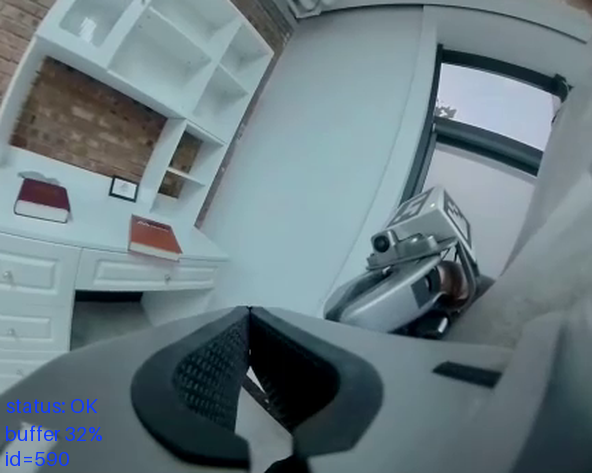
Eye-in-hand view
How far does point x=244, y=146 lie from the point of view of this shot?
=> That's 1323mm.
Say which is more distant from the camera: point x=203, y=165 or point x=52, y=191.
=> Point x=203, y=165 is more distant.
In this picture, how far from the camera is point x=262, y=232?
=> I'd estimate 1213mm.
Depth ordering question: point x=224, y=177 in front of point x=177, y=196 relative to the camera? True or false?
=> False
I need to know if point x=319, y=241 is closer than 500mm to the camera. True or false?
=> False
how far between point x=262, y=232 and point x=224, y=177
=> Approximately 527mm.
